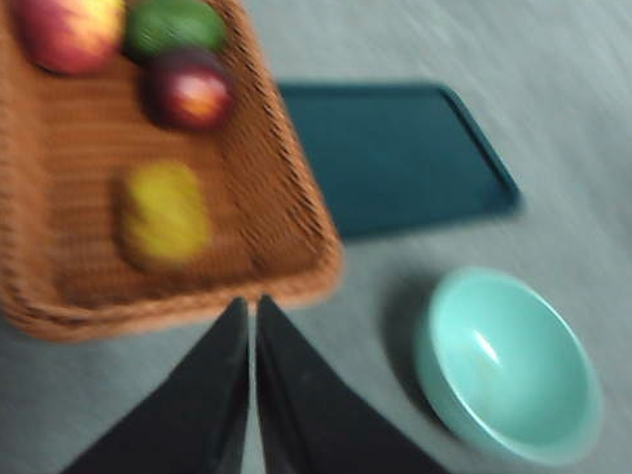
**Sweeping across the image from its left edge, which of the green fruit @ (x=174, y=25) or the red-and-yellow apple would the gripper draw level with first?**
The red-and-yellow apple.

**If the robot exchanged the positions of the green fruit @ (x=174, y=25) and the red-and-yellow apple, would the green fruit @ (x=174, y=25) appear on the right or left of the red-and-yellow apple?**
Left.

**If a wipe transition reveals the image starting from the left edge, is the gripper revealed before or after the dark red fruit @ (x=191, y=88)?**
After.

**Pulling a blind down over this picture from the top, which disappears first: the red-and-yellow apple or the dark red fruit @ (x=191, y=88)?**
The red-and-yellow apple.

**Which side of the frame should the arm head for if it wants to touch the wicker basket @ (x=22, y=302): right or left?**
Left.

